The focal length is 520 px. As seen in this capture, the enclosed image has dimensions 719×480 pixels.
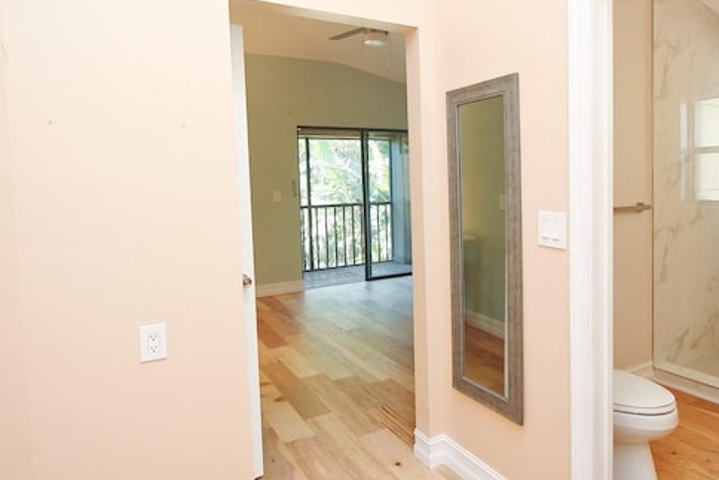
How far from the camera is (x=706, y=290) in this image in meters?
3.53

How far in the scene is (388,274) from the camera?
7160mm

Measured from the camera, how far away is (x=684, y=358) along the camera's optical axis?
11.2 feet

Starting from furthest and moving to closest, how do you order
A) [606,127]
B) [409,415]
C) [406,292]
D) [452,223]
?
[406,292]
[409,415]
[452,223]
[606,127]

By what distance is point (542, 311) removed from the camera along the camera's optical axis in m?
1.85

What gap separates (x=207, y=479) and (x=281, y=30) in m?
4.15

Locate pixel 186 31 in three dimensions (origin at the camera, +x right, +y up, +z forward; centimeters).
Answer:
(-59, 72, 181)

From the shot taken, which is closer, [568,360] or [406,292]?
[568,360]

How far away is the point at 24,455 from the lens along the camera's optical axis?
172cm

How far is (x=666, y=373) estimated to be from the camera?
10.6 ft

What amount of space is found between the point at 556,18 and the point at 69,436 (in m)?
2.12

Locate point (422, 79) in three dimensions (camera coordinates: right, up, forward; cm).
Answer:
(28, 71, 227)

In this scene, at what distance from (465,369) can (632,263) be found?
5.11 ft

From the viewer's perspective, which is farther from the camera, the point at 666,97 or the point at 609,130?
the point at 666,97

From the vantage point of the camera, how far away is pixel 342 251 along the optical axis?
301 inches

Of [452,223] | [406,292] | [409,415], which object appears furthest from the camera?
[406,292]

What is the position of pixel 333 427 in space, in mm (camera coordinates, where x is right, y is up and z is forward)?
(-138, -1032, 2896)

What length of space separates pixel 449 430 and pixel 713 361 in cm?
224

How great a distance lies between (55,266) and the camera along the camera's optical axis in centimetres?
170

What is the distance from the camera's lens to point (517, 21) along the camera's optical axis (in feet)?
6.08

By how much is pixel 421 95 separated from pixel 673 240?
2.19m

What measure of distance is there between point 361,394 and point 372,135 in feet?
14.0

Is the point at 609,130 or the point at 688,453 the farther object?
the point at 688,453
